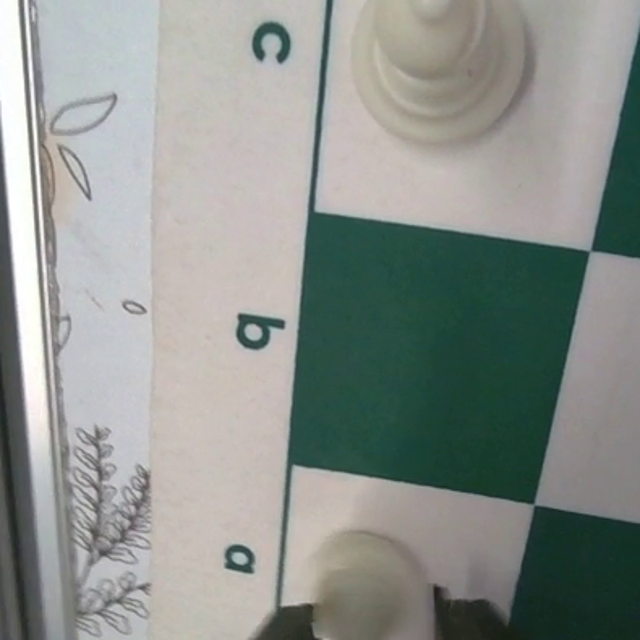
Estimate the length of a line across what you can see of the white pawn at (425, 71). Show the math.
Physical size: about 2.0 cm
Edge pixels: (354, 71), (522, 71)
Apparent size = 522 - 354 = 168 px
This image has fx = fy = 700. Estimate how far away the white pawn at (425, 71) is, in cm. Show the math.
Distance = focal length * physical size / apparent size = 700 * 2.0 / 168 = 8.3 cm
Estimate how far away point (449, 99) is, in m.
0.084
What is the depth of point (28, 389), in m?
0.115
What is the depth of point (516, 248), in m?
0.090
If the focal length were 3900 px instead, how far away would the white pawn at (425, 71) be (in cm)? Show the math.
Distance = focal length * physical size / apparent size = 3900 * 2.0 / 168 = 46.4 cm
